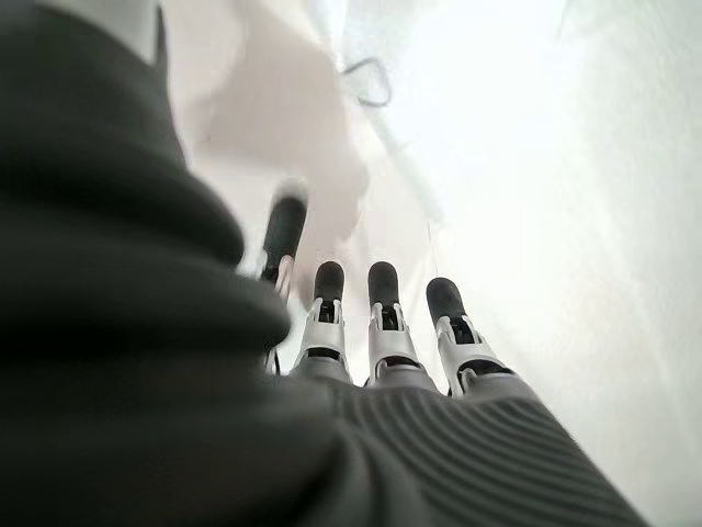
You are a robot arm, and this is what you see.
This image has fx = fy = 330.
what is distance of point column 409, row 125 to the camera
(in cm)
50.4cm

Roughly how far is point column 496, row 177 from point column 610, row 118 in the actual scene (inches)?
6.1in

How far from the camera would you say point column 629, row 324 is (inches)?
21.6in

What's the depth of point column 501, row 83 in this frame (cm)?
45.1cm

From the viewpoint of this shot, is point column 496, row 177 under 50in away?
yes

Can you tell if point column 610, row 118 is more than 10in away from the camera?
yes

